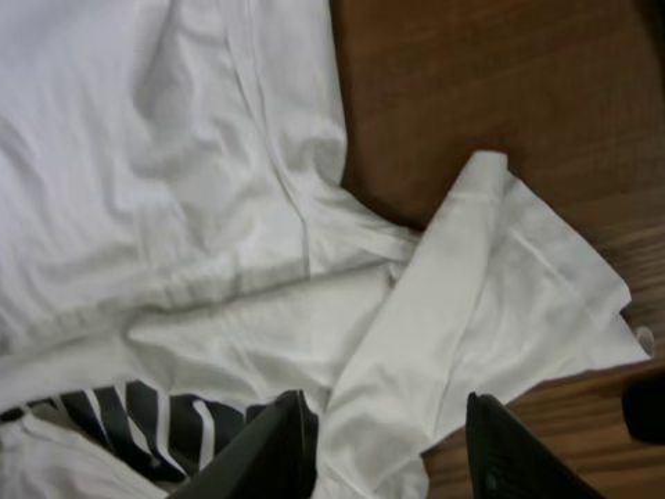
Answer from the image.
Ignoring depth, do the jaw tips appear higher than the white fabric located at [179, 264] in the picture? No
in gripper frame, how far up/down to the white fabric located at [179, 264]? 4.4 cm down
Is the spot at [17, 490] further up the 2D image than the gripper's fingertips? No
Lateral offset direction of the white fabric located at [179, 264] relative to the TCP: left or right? Left
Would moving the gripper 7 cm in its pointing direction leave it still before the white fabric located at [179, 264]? Yes
